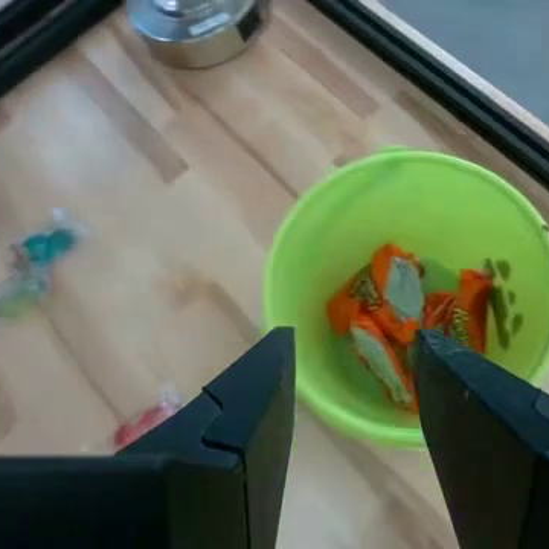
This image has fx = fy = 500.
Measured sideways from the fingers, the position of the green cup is five centimetres to the right.
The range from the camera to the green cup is twenty-nine centimetres.
